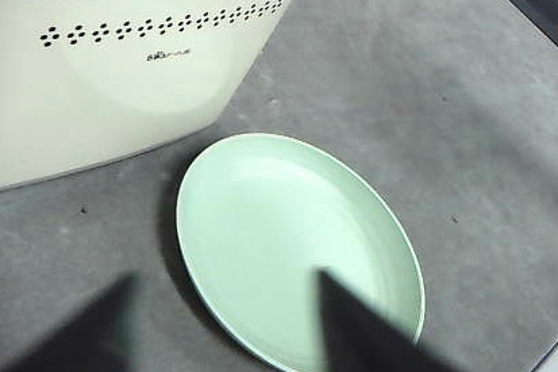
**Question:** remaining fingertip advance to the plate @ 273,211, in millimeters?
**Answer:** 327

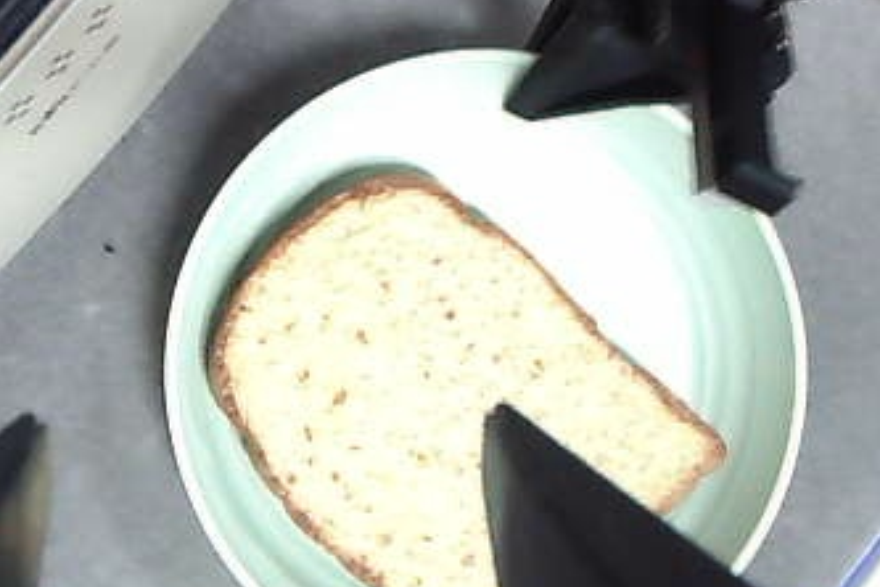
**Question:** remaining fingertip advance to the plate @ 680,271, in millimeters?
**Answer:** 257

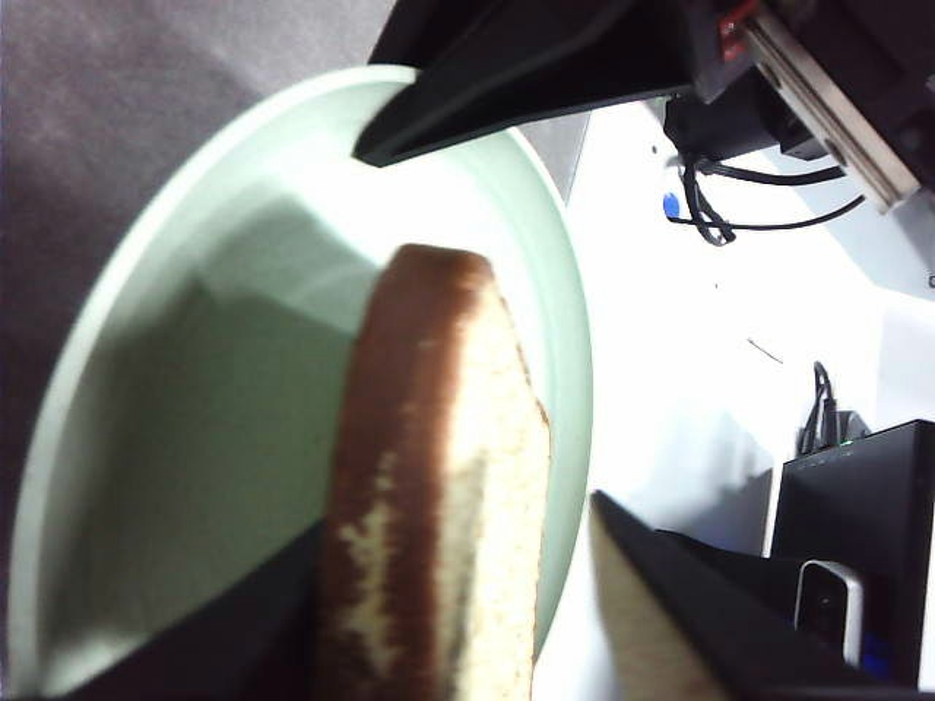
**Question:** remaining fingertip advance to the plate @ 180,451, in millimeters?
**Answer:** 8

